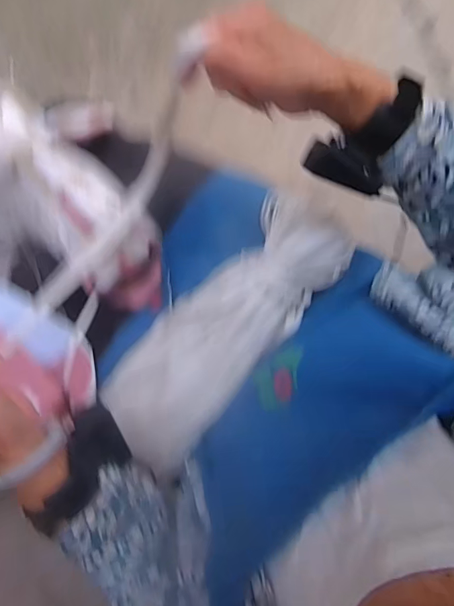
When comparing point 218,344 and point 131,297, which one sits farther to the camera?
point 131,297

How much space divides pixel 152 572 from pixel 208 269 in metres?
0.321

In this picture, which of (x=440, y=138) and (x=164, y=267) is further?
(x=164, y=267)

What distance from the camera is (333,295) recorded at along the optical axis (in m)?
0.470

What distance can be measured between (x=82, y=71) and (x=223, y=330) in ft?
2.325

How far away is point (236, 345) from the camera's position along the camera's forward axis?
46.8 cm

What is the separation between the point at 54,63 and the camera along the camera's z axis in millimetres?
885

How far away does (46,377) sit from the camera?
510mm

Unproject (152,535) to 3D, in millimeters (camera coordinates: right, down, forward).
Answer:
(-67, 208, 389)

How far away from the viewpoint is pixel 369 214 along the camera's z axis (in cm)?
59.3

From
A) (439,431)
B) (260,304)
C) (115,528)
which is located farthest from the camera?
(260,304)

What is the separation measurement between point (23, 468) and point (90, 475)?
0.063 meters

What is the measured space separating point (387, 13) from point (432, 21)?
0.305 ft

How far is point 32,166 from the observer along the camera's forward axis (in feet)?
1.593

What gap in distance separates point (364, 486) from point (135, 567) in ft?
0.756

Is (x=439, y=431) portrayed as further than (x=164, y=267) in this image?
No

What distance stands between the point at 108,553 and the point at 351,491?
0.224m

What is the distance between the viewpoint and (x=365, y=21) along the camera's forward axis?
88.6 centimetres

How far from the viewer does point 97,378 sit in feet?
1.634

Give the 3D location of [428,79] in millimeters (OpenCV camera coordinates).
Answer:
(426, -473, 918)

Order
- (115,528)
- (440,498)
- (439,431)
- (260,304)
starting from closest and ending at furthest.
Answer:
(440,498)
(439,431)
(115,528)
(260,304)

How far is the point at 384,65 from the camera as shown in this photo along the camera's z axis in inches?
35.11

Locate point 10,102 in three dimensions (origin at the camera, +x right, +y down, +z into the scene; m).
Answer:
(-0.289, -0.267, 0.577)
